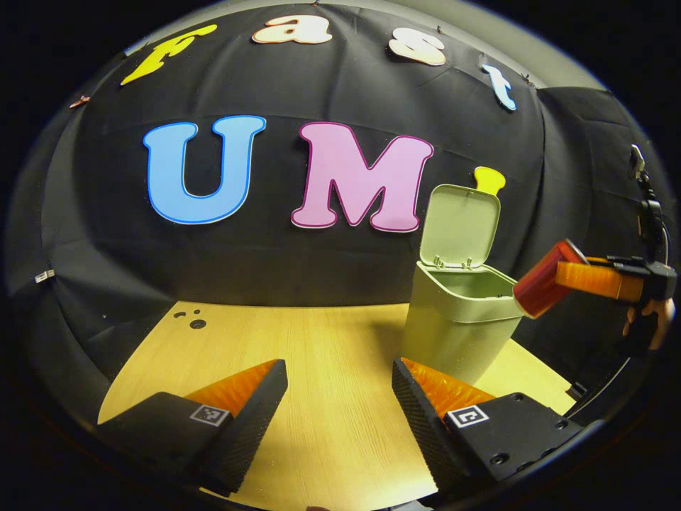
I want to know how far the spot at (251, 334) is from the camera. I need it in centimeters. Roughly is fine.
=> 56cm.
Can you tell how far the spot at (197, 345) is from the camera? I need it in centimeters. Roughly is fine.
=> 47cm.
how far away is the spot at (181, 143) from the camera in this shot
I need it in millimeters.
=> 383mm.
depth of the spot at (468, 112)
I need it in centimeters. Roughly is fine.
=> 46cm.
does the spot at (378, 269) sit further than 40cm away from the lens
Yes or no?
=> Yes.
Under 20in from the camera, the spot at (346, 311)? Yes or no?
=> No.
